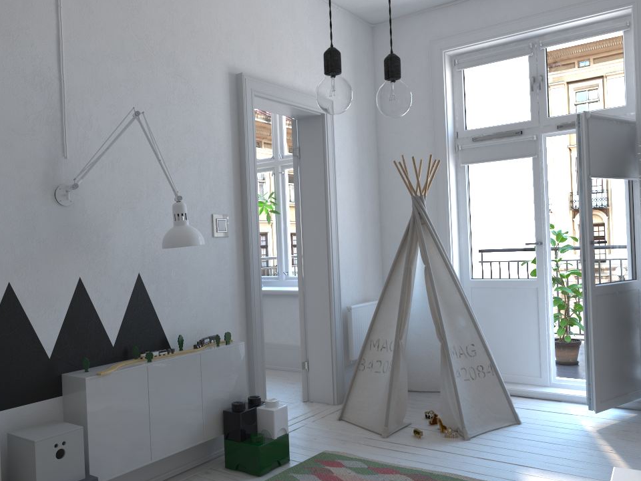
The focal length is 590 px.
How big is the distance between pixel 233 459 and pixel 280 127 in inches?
144

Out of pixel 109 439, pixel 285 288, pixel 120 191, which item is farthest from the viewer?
pixel 285 288

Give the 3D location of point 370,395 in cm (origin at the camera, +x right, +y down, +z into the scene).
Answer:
(32, 98, 374)

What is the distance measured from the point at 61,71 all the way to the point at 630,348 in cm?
362

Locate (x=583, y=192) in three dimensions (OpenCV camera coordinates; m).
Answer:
(1.58, -0.29, 3.57)

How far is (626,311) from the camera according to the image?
12.3 feet

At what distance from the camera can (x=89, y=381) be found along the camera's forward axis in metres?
2.45

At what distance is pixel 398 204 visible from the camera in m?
4.77

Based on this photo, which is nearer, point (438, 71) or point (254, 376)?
point (254, 376)

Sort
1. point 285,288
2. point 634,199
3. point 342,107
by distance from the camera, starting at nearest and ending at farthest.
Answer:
point 342,107
point 634,199
point 285,288

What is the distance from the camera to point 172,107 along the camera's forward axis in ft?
10.2

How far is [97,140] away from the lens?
2.73 metres

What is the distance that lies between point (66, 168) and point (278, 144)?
3414mm

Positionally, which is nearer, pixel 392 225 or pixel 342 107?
pixel 342 107

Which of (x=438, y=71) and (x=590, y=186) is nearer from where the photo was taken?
(x=590, y=186)

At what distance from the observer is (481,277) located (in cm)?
452

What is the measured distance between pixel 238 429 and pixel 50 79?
73.6 inches

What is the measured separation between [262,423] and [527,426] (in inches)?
63.9

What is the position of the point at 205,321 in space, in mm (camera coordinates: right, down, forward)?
(-631, 441, 3234)

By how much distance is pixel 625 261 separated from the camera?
3791 millimetres

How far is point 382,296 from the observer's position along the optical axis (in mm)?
3904

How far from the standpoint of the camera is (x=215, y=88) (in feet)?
11.1

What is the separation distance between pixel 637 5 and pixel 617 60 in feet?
1.17
